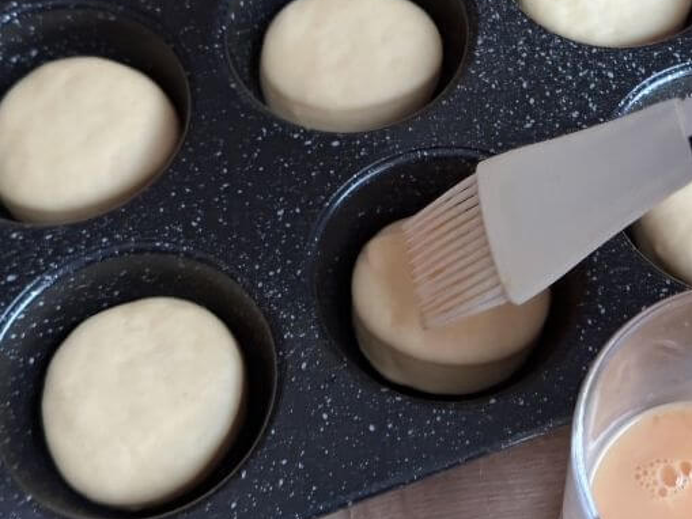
Prompt: How wide do my fingers need to spread to hold the mini burger bun dough at pixel [143, 401]?
Response: Best guess: 6.4 cm.

Prompt: The brush bristle at pixel [453, 257], length end to end?
Response: I'd guess 3.5 cm.

Prompt: Along the viewing direction, how far away is the silicone pastry brush at pixel [587, 188]?
Response: 35.6 cm, roughly.

